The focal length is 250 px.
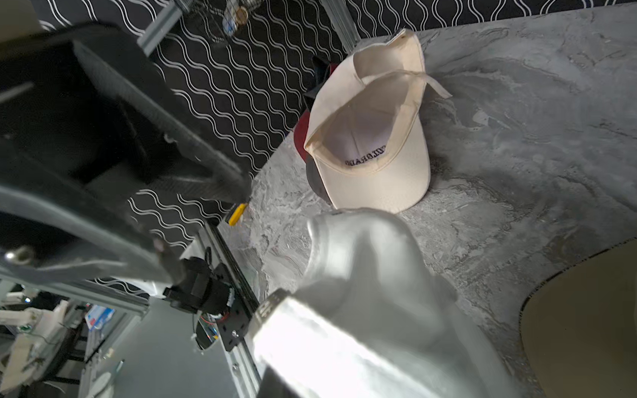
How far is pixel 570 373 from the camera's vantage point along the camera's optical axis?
0.847ft

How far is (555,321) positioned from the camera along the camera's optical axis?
277mm

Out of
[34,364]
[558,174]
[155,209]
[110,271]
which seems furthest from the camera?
[34,364]

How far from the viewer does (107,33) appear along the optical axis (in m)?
0.096

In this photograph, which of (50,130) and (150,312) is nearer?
(50,130)

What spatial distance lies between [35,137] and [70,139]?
10 millimetres

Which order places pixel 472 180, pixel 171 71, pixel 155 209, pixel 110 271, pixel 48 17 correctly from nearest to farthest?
1. pixel 110 271
2. pixel 472 180
3. pixel 48 17
4. pixel 171 71
5. pixel 155 209

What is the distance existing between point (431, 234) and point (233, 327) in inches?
15.67

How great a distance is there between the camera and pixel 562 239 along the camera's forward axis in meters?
0.311

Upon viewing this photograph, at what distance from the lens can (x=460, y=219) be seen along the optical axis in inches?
15.00

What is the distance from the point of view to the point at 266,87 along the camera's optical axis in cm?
75.3

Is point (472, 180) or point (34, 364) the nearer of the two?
point (472, 180)

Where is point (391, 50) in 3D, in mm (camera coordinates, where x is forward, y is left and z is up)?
(431, -118, 230)

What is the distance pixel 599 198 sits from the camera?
314mm

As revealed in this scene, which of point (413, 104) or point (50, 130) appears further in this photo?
point (413, 104)

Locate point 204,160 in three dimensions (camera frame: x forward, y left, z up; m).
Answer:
(0.083, 0.039, 0.012)

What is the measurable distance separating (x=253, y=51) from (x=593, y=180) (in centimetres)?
72.7

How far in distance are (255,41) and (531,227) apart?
71.9cm

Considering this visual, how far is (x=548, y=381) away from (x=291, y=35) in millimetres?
845

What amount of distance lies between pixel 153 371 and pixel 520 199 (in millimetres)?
773

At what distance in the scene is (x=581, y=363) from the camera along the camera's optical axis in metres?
0.258

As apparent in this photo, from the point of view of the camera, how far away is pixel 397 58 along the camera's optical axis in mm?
434

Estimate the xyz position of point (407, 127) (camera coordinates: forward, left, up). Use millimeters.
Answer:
(417, -139, 106)
